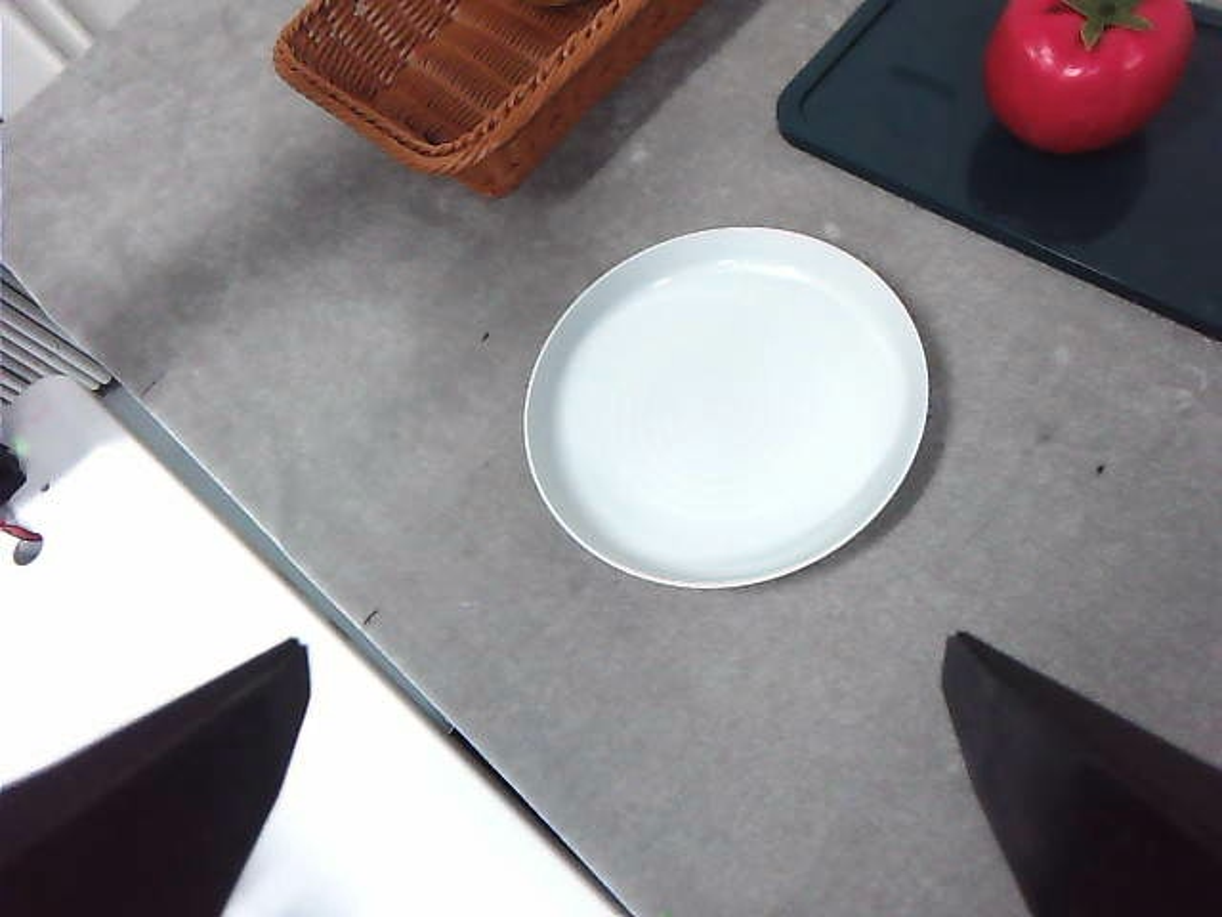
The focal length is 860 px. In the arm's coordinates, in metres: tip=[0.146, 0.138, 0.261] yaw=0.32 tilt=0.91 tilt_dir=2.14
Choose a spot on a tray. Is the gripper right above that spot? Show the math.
Tray: pixel (917, 115)
Spot straight below the gripper: (812, 828)
Gap right in the image ≈ 0.085 m
Gap up in the image ≈ 0.336 m
Image right, in the arm's axes = (cos(yaw), sin(yaw)) = (cos(0.32), sin(0.32)) = (0.949, 0.315)
Image up, in the arm's axes = (-sin(yaw), cos(yaw)) = (-0.315, 0.949)
Move = gap right · image right + gap up · image up = 0.085 · (0.949, 0.315) + 0.336 · (-0.315, 0.949) = (-0.025, 0.346) m
Goal = tip + move = (0.146, 0.138) + (-0.025, 0.346) = (0.121, 0.484) m
Distance to move = √((-0.025)² + 0.346²) = 0.347 m
Lined up (within 0.02 m)? 0.347 ≥ 0.02, so no
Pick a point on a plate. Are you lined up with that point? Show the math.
Plate: pixel (726, 405)
Spot straight below the gripper: (812, 828)
Gap right in the image ≈ -0.022 m
Gap up in the image ≈ 0.182 m
Image right, in the arm's axes = (cos(yaw), sin(yaw)) = (cos(0.32), sin(0.32)) = (0.949, 0.315)
Image up, in the arm's axes = (-sin(yaw), cos(yaw)) = (-0.315, 0.949)
Move = gap right · image right + gap up · image up = -0.022 · (0.949, 0.315) + 0.182 · (-0.315, 0.949) = (-0.078, 0.166) m
Goal = tip + move = (0.146, 0.138) + (-0.078, 0.166) = (0.068, 0.304) m
Distance to move = √((-0.078)² + 0.166²) = 0.183 m
Lined up (within 0.02 m)? 0.183 ≥ 0.02, so no
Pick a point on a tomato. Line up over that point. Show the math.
Tomato: pixel (1087, 73)
Spot straight below the gripper: (812, 828)
Gap right in the image ≈ 0.147 m
Gap up in the image ≈ 0.285 m
Image right, in the arm's axes = (cos(yaw), sin(yaw)) = (cos(0.32), sin(0.32)) = (0.949, 0.315)
Image up, in the arm's axes = (-sin(yaw), cos(yaw)) = (-0.315, 0.949)
Move = gap right · image right + gap up · image up = 0.147 · (0.949, 0.315) + 0.285 · (-0.315, 0.949) = (0.050, 0.317) m
Goal = tip + move = (0.146, 0.138) + (0.050, 0.317) = (0.196, 0.455) m
Distance to move = √(0.050² + 0.317²) = 0.321 m
Lined up before the move (within 0.02 m)? 0.321 ≥ 0.02, so no
